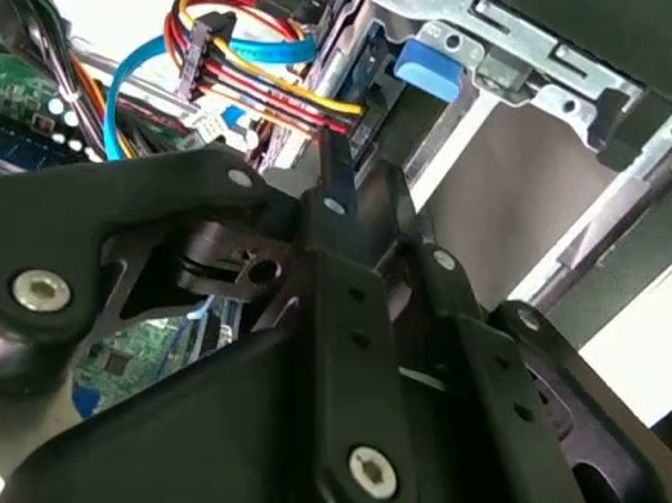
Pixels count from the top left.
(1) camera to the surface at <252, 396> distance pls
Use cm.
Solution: 8
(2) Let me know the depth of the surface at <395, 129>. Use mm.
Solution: 169
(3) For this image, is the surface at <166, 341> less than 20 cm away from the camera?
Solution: No
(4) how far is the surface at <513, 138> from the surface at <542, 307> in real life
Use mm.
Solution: 113
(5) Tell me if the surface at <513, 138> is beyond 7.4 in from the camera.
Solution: Yes
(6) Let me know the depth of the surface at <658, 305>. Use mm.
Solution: 408
